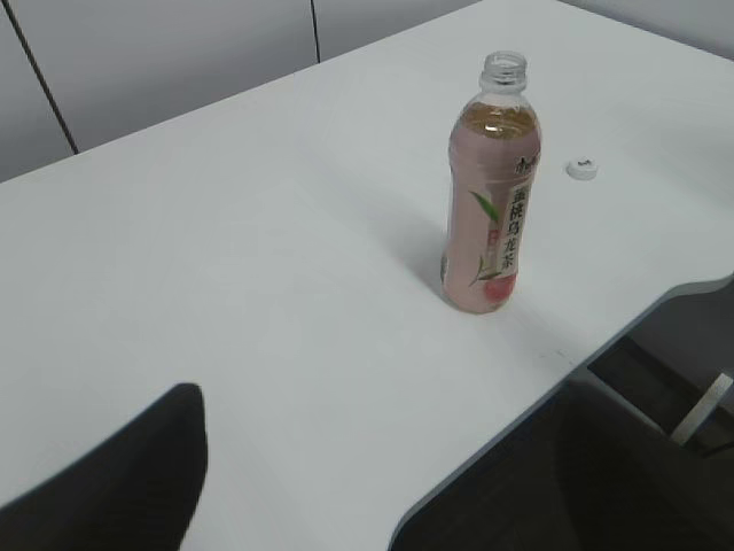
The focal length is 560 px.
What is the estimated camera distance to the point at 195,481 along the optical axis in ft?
0.37

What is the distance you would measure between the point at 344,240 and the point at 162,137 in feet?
0.98

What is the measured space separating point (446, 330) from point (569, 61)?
503 millimetres

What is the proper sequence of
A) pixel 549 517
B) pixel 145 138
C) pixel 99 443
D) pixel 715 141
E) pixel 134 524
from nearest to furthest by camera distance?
pixel 134 524 < pixel 99 443 < pixel 715 141 < pixel 145 138 < pixel 549 517

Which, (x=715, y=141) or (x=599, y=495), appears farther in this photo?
(x=715, y=141)

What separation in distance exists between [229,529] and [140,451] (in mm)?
303

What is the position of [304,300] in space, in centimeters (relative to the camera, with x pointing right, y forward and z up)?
(-5.4, 48.9, -3.8)

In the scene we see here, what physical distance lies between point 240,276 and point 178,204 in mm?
134

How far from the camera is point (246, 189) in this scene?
607 millimetres

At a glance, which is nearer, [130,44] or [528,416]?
[528,416]

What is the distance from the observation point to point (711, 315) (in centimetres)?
94.3

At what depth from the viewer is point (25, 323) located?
0.49 m

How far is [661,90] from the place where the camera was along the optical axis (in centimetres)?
71.0

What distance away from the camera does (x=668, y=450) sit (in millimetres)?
89

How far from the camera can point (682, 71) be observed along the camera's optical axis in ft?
2.43

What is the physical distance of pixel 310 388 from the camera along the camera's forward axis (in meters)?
0.43

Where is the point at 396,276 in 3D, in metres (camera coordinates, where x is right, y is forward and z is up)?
(0.026, 0.504, -0.017)
